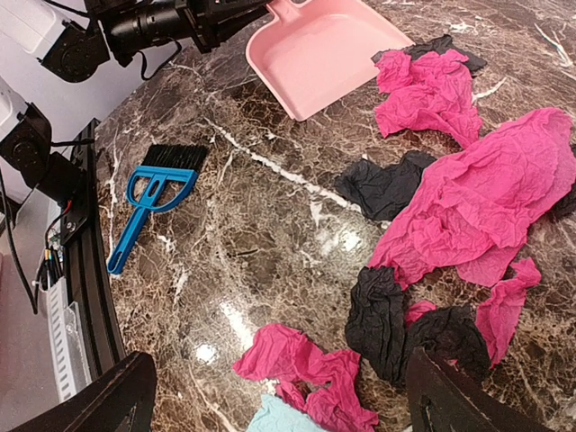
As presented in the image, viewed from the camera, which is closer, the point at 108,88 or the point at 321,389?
the point at 321,389

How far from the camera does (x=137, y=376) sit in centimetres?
7.7

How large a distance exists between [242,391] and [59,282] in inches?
11.39

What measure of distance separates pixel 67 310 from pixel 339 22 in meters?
0.453

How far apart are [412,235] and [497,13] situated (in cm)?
30.9

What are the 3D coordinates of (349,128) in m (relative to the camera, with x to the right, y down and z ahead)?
(0.058, -0.073, 0.243)

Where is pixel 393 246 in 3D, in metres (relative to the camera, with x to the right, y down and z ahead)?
(0.068, 0.017, 0.176)

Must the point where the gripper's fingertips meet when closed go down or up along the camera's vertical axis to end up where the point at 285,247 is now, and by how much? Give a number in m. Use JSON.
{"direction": "up", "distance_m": 0.030}

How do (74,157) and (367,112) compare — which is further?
(74,157)

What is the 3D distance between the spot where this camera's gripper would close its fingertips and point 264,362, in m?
0.087

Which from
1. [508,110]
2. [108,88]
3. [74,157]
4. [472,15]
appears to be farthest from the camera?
[108,88]

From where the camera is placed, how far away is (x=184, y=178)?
0.293m

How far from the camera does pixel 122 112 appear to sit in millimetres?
470

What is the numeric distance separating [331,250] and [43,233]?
18.37 inches

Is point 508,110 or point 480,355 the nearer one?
point 480,355

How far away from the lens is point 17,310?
0.345 m

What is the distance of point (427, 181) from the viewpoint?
6.82 inches

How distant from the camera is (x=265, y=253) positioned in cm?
22.0

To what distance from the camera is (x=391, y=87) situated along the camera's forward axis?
223 mm

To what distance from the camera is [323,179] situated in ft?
0.754

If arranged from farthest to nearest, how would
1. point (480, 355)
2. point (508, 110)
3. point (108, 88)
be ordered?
point (108, 88)
point (508, 110)
point (480, 355)

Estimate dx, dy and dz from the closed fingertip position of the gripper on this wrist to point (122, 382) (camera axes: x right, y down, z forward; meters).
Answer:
(-0.044, -0.005, -0.023)

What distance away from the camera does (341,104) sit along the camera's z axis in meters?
0.260

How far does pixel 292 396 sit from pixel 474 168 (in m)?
0.175

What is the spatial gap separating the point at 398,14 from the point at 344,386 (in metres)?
0.381

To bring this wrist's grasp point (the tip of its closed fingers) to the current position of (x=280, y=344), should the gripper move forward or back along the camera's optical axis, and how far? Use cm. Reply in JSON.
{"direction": "forward", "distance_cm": 8.2}

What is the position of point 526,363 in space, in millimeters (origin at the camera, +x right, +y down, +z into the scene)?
(135, 80, 118)
